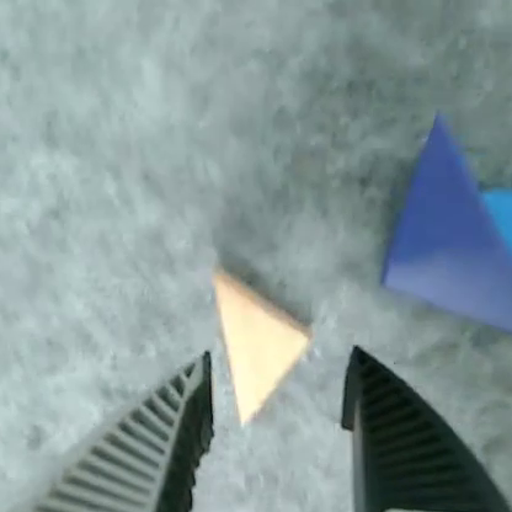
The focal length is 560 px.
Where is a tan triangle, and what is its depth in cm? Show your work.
Location: (266, 340)
Endpoints: (227, 348), (309, 332)
Apparent size = √((309 − 227)² + (348 − 332)²) = 84 px
Actual size ≈ 2.4 cm
Distance = focal length × actual size ÷ apparent size = 560 × 2.4 ÷ 84 = 16.0 cm
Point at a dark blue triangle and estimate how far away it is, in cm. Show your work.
Location: (449, 260)
Endpoints: (384, 283), (496, 226)
Apparent size = √((496 − 384)² + (283 − 226)²) = 126 px
Actual size ≈ 3.2 cm
Distance = focal length × actual size ÷ apparent size = 560 × 3.2 ÷ 126 = 14.2 cm
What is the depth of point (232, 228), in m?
0.159
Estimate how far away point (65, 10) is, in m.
0.148
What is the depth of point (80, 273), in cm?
16.4
